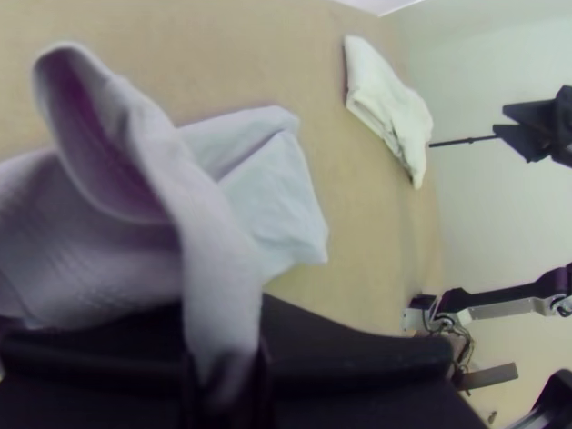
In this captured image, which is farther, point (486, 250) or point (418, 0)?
point (486, 250)

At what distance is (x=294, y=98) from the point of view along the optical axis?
40.2 centimetres

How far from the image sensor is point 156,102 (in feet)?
0.875

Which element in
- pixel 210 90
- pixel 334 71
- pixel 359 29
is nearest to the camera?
pixel 210 90

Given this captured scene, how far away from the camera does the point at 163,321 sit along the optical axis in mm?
67

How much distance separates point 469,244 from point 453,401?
1.963 m

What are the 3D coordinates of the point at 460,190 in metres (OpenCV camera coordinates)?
(1.067, -0.137, 1.686)

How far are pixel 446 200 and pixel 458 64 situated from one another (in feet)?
2.648

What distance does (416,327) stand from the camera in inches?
25.11

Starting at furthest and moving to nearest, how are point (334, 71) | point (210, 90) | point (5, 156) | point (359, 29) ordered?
point (359, 29) > point (334, 71) > point (210, 90) > point (5, 156)

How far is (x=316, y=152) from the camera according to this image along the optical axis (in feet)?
1.405

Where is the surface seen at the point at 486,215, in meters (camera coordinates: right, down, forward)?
(1.194, 0.012, 1.580)

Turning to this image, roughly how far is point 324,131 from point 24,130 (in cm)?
37.6

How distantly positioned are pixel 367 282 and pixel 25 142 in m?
0.515

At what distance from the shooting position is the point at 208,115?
0.307 m

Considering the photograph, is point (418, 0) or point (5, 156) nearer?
point (5, 156)

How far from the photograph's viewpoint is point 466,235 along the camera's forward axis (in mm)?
1676

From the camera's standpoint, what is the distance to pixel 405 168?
2.098 ft

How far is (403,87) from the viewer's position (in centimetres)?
57.8

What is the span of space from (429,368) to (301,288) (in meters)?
0.364

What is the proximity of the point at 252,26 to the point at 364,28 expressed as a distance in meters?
0.344

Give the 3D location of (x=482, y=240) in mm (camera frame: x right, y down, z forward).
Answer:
(1184, 152, 1601)

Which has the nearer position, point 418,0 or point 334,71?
point 334,71
